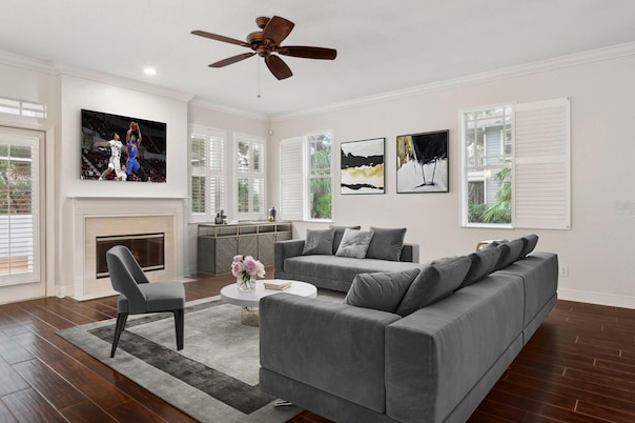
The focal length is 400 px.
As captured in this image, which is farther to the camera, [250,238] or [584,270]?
[250,238]

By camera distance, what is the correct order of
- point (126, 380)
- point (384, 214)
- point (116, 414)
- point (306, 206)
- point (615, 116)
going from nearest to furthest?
1. point (116, 414)
2. point (126, 380)
3. point (615, 116)
4. point (384, 214)
5. point (306, 206)

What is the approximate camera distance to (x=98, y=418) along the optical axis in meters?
2.30

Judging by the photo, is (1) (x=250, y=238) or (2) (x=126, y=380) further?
(1) (x=250, y=238)

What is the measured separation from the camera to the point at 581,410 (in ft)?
7.82

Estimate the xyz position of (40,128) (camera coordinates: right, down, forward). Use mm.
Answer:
(-3506, -1045, 5088)

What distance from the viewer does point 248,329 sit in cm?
383

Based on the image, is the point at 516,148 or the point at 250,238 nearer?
the point at 516,148

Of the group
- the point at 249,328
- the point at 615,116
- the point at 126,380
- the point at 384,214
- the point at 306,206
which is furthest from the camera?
the point at 306,206

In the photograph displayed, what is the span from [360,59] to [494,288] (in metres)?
3.45

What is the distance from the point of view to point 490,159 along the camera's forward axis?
5.62 meters

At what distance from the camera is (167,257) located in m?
6.25

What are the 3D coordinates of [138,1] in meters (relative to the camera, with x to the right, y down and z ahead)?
(-1.56, -1.83, 3.50)

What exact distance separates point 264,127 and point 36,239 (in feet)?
14.8

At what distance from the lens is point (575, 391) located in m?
2.61

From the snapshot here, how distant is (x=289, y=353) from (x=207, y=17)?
321cm

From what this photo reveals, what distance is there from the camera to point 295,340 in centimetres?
218

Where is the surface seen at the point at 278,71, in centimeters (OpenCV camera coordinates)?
(-39, -137, 394)

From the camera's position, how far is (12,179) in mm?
4878

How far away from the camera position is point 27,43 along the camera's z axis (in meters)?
4.45

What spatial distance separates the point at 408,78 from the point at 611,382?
432cm

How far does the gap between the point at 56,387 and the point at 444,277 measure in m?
2.58

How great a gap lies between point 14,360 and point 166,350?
1128 millimetres
